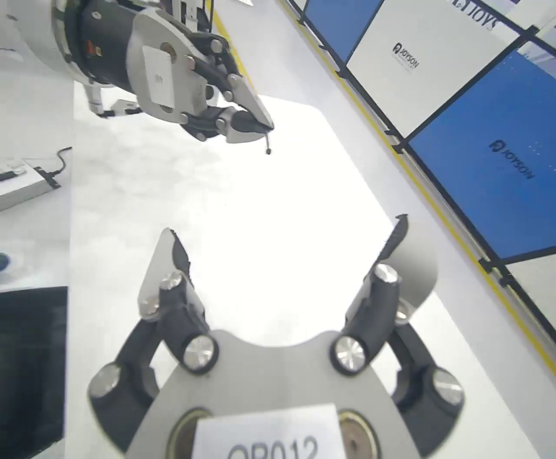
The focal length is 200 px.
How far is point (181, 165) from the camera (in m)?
0.322
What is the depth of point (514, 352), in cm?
121.0
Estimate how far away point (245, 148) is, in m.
0.392
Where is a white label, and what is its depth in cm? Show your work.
Pixel: (307, 432)
Edges: (196, 431), (340, 431)
Apparent size = 340 - 196 = 144 px
True size: about 3.2 cm
Distance = focal length * true size / apparent size = 200 * 3.2 / 144 = 4.4 cm
